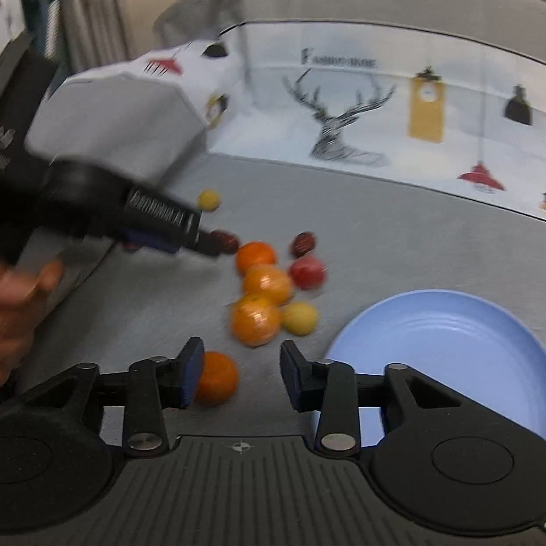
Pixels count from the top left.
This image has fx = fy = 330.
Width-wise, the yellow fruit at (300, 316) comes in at three centimetres.
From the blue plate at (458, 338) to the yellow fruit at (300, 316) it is fourteen centimetres.
